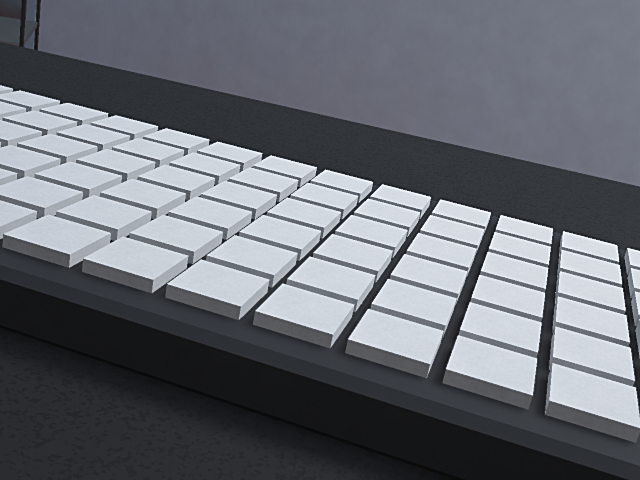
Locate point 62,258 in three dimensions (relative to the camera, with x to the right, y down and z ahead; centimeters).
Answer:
(-5.3, 0.4, 17.0)

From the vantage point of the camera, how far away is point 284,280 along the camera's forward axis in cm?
18.4

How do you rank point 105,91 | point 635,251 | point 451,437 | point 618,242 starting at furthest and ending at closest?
point 105,91 > point 618,242 > point 635,251 > point 451,437

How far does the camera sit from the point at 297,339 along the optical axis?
0.16 metres

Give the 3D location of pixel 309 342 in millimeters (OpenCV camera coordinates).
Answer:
(-2, 20, 159)

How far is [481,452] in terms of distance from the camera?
0.14 meters

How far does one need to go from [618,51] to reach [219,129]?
6.545 ft

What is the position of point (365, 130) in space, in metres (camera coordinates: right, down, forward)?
(0.023, -0.055, 0.413)

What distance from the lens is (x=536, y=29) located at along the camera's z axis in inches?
87.80

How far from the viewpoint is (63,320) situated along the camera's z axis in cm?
16.3

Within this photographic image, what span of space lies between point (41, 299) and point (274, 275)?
1.88 inches

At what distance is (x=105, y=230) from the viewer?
0.616 feet

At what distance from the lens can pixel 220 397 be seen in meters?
0.16

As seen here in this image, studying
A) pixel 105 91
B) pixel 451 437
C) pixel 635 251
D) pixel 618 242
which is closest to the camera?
pixel 451 437

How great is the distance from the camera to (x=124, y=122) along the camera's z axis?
0.904ft

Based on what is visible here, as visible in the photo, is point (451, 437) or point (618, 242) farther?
point (618, 242)

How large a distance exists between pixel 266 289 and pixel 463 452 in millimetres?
54

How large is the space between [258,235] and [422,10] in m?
2.31

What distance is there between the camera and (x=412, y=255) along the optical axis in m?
0.21

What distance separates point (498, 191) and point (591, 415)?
210 mm

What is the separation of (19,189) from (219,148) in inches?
3.17

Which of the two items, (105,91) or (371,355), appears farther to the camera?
(105,91)

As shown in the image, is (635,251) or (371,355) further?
(635,251)
